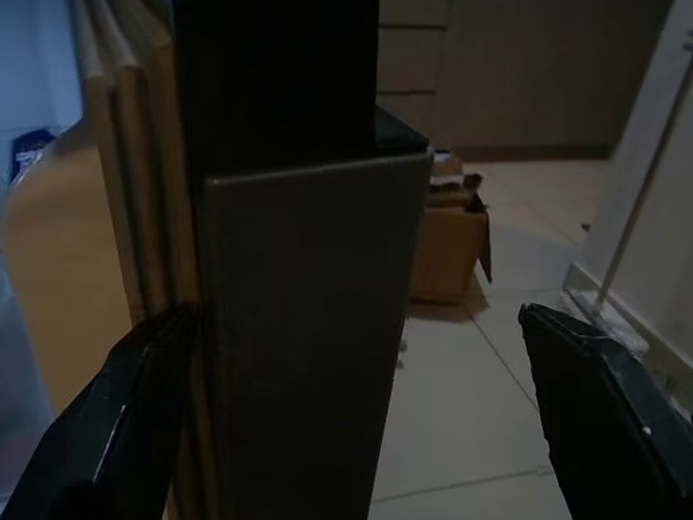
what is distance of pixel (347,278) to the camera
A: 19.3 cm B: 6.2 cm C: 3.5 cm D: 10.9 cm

D: 10.9 cm

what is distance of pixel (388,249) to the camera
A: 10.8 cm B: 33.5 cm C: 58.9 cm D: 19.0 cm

A: 10.8 cm

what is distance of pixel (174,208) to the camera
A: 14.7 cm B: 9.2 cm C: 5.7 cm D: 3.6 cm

B: 9.2 cm

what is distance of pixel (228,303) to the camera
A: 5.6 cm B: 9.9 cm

B: 9.9 cm

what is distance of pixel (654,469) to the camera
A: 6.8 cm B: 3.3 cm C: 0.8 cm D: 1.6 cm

A: 6.8 cm

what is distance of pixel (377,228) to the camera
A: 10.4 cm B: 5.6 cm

A: 10.4 cm

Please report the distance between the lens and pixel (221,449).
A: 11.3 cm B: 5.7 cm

A: 11.3 cm

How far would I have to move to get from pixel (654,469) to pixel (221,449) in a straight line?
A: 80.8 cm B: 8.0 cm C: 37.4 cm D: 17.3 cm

B: 8.0 cm

